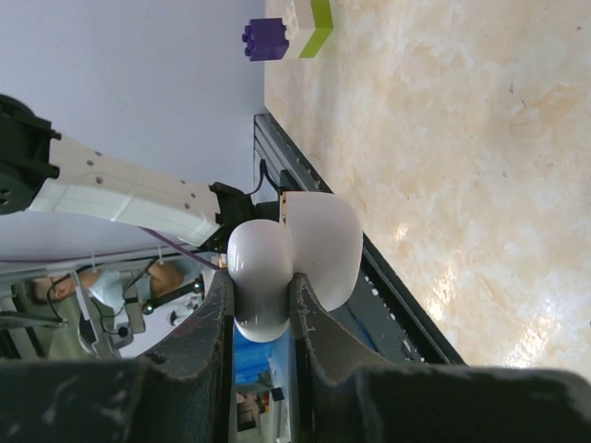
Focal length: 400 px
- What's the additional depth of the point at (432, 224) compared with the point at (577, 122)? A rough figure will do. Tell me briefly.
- Depth difference is 0.11 m.
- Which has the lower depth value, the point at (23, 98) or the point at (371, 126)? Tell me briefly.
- The point at (371, 126) is closer.
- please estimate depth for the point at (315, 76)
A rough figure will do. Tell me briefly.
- Its depth is about 0.47 m.
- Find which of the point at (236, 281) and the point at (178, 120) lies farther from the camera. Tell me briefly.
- The point at (178, 120).
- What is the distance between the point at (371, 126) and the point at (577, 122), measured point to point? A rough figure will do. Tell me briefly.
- roughly 0.19 m
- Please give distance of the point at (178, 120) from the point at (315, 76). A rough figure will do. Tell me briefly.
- Somewhere around 0.37 m.
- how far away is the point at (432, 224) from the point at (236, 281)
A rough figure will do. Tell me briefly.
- Roughly 0.21 m in a straight line.
